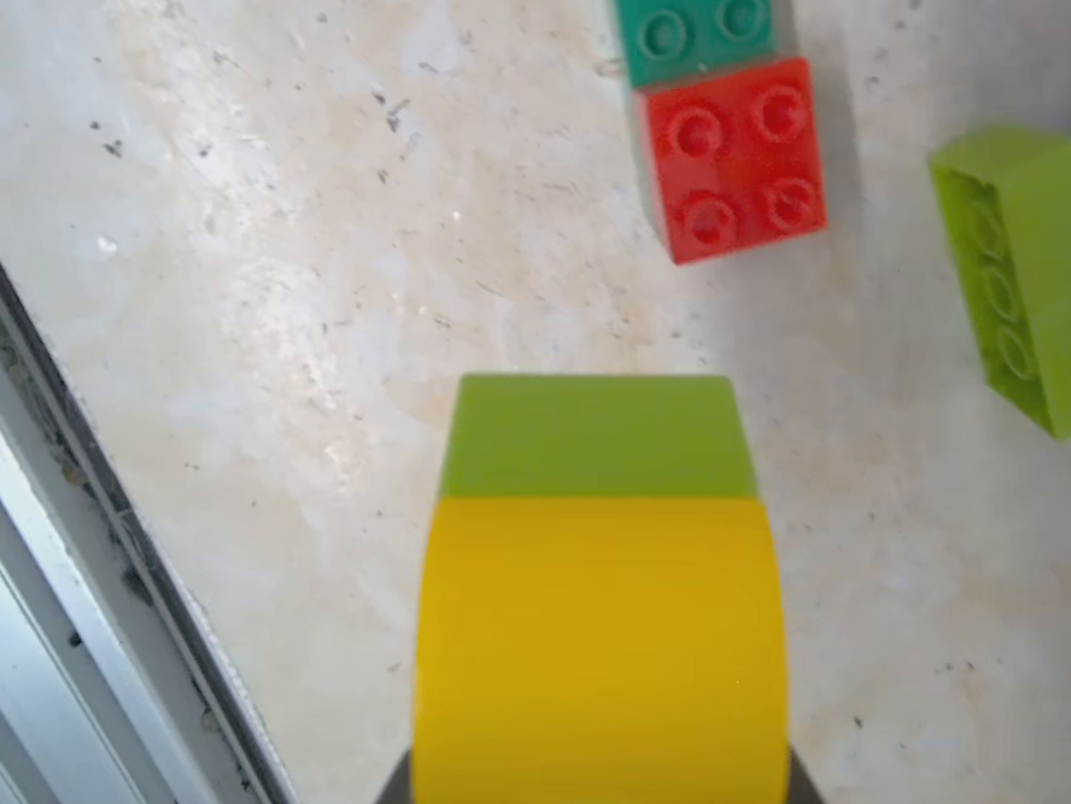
How long is the lime brick seen at (540, 433), measured along its longest visible side? In millimetres, please.
32

Tell me the distance from the viewpoint to the lime brick seen at (540, 433). In millimetres, please.
88

